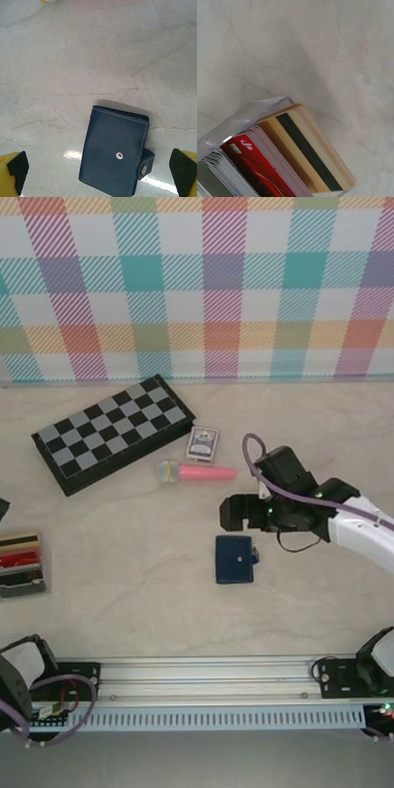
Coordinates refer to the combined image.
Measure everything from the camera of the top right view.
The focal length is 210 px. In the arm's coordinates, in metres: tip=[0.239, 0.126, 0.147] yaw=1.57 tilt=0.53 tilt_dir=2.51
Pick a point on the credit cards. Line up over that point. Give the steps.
Credit cards: pixel (276, 167)
Where the gripper would land: (259, 131)
Error right in the image ≈ 0.013 m
Error up in the image ≈ -0.030 m
Image right, in the arm's axes = (cos(yaw), sin(yaw)) = (cos(1.57), sin(1.57)) = (0.001, 1.000)
Image up, in the arm's axes = (-sin(yaw), cos(yaw)) = (-1.000, 0.001)
Move = error right × image right + error up × image up = 0.013 × (0.001, 1.000) + (-0.030) × (-1.000, 0.001) = (0.030, 0.013) m
Goal = tip + move = (0.239, 0.126) + (0.030, 0.013) = (0.269, 0.139) m
Distance to move = √(0.030² + 0.013²) = 0.033 m
Lined up before moving (within 0.02 m)? 0.033 ≥ 0.02, so no
